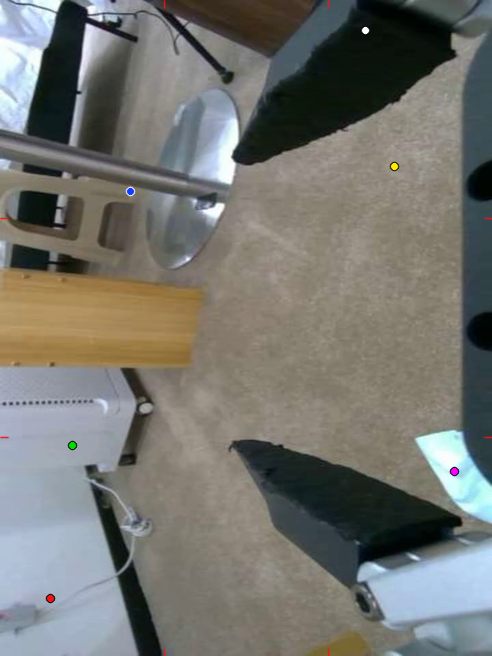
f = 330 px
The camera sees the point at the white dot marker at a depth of seventy-one millimetres.
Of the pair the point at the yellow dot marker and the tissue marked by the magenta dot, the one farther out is the point at the yellow dot marker.
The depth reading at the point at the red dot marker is one thousand forty-nine millimetres.
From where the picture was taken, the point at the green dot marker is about one thousand one hundred eight millimetres away.
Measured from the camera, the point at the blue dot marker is one thousand four hundred seventy-four millimetres away.
